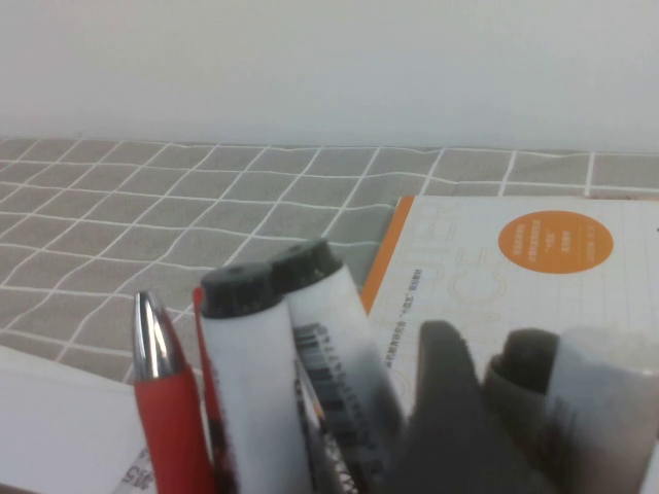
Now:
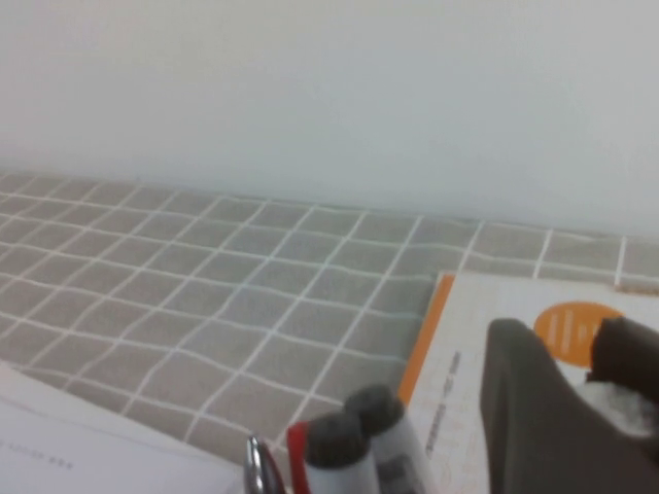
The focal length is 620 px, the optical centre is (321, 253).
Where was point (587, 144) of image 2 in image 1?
[548, 52]
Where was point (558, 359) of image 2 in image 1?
[524, 267]
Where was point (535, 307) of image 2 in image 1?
[500, 221]
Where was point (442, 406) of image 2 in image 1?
[401, 322]
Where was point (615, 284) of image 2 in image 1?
[584, 195]
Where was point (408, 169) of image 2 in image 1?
[362, 97]
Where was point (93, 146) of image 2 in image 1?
[28, 102]
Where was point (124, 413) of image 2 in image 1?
[57, 360]
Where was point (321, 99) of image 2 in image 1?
[265, 25]
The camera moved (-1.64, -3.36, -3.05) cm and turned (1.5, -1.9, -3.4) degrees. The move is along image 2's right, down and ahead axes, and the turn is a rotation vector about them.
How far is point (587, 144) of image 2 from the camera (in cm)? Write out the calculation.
In image 1: (548, 52)
Lens distortion: small
With the camera's turn undone = (548, 52) rotated by (-1.5, 1.9, 3.4) degrees = (581, 82)
Disparity in y = 82 − 144 = -62 px
Pixels from centre = 82 − 253 = -171 px
Depth = (focal length × move down − pixels from centre × move ahead) / disparity = (620 × (-3.36) − (-171) × (-3.05)) / (-62) = (-2083.2 − 521.55) / (-62) = -2604.75 / (-62) = 42.0 cm
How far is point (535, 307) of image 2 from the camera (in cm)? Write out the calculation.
In image 1: (500, 221)
Lens distortion: small
With the camera's turn undone = (500, 221) rotated by (-1.5, 1.9, 3.4) degrees = (523, 248)
Disparity in y = 248 − 307 = -59 px
Pixels from centre = 248 − 253 = -5 px
Depth = (focal length × move down − pixels from centre × move ahead) / disparity = (620 × (-3.36) − (-5) × (-3.05)) / (-59) = (-2083.2 − 15.25) / (-59) = -2098.45 / (-59) = 35.6 cm
